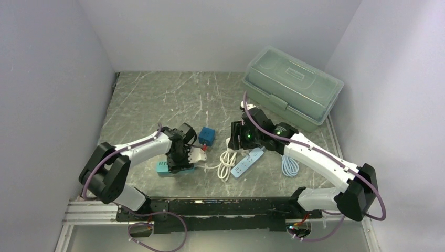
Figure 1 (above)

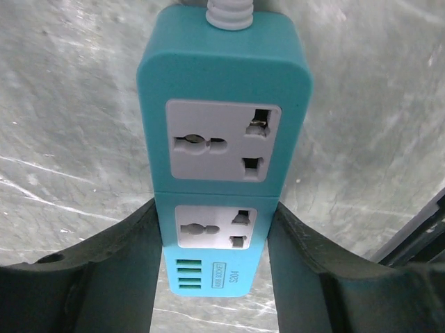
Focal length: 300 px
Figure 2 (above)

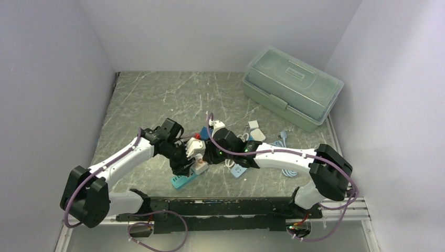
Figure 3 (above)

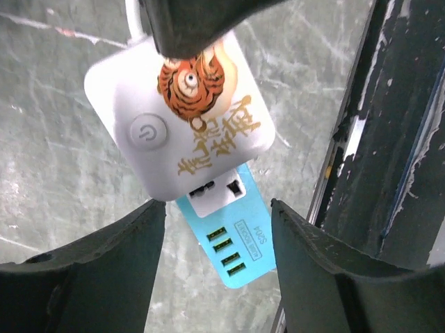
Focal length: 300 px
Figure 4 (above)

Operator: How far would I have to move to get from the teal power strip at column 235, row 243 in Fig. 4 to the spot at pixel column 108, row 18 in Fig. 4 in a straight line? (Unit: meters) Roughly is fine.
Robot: 0.16 m.
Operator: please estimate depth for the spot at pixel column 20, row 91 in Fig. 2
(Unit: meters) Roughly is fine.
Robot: 0.12 m.
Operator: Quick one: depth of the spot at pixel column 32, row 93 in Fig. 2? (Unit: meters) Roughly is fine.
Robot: 0.12 m.
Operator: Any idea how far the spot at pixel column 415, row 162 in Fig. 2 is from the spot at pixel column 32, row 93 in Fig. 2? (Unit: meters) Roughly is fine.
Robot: 0.17 m.
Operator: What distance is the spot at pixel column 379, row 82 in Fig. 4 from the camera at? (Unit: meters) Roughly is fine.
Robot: 0.22 m.
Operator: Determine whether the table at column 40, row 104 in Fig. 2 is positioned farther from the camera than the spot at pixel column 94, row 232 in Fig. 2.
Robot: No.
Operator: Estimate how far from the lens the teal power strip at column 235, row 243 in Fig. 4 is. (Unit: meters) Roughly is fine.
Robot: 0.20 m.
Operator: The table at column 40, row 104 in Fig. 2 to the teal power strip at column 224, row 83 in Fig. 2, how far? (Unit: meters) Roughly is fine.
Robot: 0.09 m.
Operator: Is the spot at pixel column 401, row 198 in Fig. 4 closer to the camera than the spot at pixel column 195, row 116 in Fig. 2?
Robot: No.
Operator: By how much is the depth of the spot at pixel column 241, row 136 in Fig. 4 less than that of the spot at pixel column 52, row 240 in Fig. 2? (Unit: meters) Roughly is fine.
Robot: 0.09 m.
